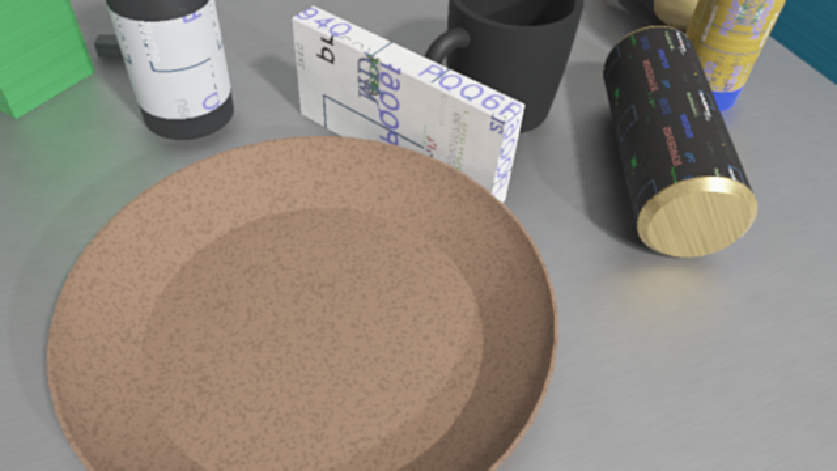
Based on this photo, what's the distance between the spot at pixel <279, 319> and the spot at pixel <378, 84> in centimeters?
12.7
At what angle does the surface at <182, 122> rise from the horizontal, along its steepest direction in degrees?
89
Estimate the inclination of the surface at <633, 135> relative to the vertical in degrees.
21
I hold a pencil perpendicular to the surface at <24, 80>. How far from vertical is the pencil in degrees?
90
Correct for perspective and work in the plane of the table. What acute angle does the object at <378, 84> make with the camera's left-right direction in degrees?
37
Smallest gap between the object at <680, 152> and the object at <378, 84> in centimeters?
5.9
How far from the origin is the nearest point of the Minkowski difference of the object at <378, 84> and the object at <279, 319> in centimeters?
0.5
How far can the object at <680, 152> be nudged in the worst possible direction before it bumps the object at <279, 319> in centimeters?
5.5
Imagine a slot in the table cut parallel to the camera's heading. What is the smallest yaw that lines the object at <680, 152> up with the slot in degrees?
0
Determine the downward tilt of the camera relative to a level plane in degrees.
48
